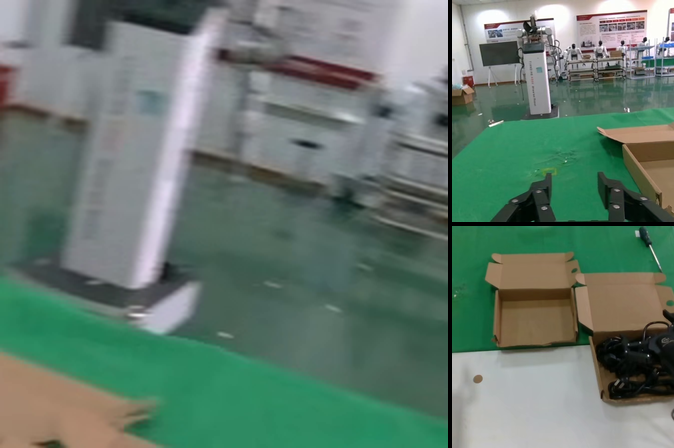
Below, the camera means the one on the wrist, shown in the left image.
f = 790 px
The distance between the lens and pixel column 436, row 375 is 3.37 m.
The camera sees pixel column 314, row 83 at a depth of 6.29 m.
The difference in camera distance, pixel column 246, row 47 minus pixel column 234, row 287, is -1.05 m.
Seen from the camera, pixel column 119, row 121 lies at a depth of 2.56 m.
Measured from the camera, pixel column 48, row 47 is 6.96 m away.
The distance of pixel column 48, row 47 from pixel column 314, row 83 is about 2.36 m.
